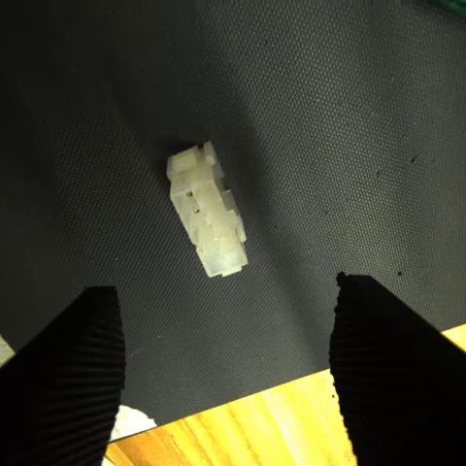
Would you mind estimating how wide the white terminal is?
Approx. 0.6 inches
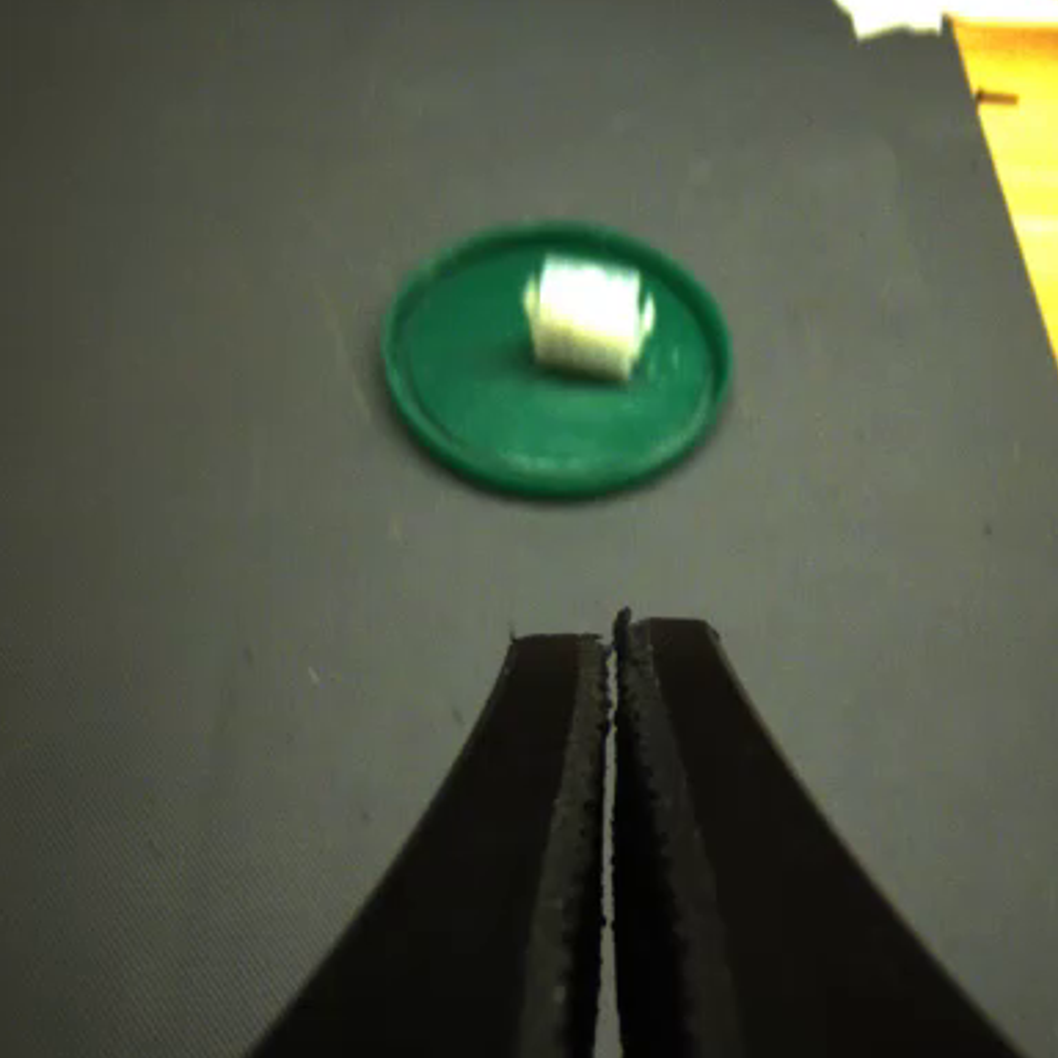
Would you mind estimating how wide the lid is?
Approx. 3.3 inches
